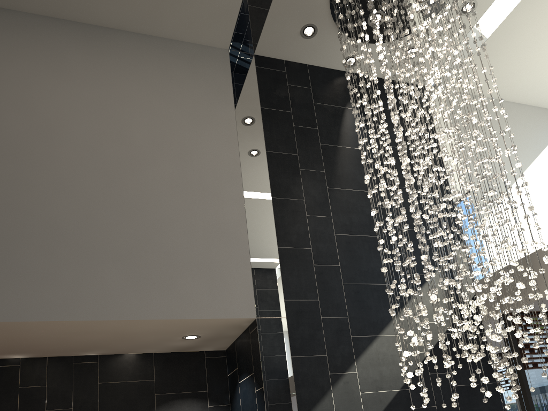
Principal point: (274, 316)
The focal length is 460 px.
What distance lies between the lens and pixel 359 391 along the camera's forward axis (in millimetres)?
4410

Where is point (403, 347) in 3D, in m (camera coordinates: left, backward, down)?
(-1.32, -4.71, 0.31)

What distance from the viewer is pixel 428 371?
4.72m

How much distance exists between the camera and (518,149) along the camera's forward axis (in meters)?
6.26

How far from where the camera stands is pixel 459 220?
130 inches

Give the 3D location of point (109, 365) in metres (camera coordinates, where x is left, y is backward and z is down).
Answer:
(1.78, -5.00, 0.53)

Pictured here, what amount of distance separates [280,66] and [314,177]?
146cm

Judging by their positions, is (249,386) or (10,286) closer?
(10,286)

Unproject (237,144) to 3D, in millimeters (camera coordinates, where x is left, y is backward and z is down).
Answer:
(377, -4814, -1796)

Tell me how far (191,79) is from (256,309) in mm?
2599

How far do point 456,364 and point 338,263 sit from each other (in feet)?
5.39

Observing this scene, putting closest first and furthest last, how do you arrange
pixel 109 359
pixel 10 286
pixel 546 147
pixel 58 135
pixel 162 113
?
pixel 10 286, pixel 58 135, pixel 162 113, pixel 109 359, pixel 546 147

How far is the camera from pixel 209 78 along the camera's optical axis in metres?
4.95

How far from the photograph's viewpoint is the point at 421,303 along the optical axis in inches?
171

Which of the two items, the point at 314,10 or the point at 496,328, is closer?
the point at 496,328

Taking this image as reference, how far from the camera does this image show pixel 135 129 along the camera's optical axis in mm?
4482

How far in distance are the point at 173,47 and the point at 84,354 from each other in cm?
340

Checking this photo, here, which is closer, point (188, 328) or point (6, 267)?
point (6, 267)

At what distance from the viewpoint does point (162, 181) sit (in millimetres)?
4409

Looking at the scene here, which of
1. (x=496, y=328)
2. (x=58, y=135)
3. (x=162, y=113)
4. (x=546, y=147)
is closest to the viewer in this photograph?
(x=496, y=328)

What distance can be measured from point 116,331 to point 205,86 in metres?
2.77

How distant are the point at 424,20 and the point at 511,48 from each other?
65.7 inches

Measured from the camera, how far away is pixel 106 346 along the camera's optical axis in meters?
4.69
